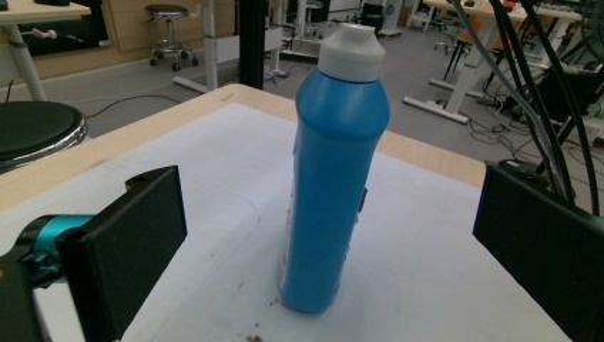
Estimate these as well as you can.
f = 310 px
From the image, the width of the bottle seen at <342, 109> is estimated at 4 cm.
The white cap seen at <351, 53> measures 3 cm across.
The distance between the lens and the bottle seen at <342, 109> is 15 cm.
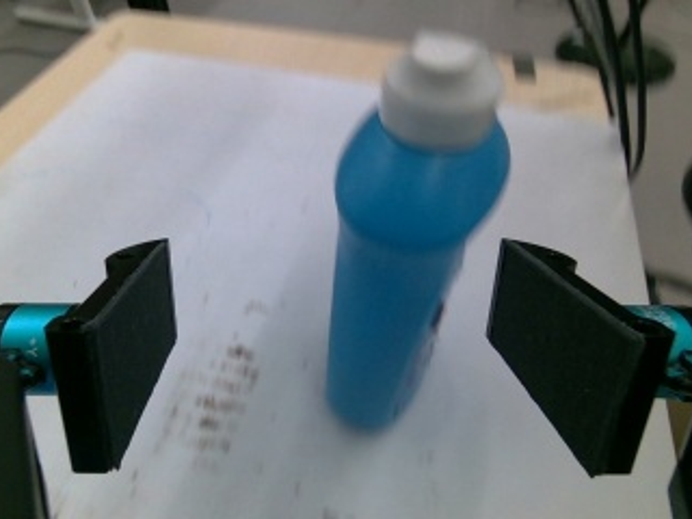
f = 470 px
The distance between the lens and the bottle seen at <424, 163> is 13 cm.
